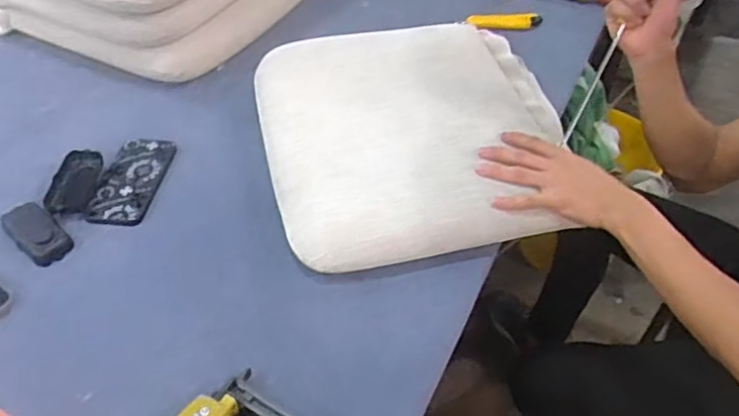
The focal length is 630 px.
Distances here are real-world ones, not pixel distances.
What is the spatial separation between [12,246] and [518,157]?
2.206 feet

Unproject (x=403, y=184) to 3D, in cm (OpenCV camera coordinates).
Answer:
(4.3, -3.0, 80.4)

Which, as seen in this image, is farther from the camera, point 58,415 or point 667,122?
point 667,122

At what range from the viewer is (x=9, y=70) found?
113.6 cm

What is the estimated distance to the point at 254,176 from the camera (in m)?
0.888

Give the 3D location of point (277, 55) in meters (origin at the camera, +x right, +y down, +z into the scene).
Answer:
(-0.151, -0.249, 1.023)

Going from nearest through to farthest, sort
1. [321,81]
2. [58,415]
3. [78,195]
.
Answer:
[58,415]
[78,195]
[321,81]

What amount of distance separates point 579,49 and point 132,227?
89.7 centimetres

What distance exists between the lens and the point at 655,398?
1.051 m

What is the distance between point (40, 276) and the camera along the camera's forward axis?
2.603 ft

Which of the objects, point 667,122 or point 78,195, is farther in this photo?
point 667,122

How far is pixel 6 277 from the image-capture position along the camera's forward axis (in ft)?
2.601

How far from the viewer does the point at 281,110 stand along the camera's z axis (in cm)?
94.8

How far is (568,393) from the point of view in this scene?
126.8 centimetres

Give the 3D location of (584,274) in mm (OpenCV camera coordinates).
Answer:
(457, 141, 1337)

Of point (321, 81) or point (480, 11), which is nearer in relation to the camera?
point (321, 81)

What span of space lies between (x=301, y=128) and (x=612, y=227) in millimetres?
440

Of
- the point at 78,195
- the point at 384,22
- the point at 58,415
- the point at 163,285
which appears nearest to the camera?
the point at 58,415

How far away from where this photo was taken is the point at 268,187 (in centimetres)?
86.4

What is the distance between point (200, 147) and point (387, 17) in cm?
49.7

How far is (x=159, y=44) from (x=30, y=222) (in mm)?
367

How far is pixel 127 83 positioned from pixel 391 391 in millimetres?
758

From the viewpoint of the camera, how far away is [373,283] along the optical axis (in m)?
0.768
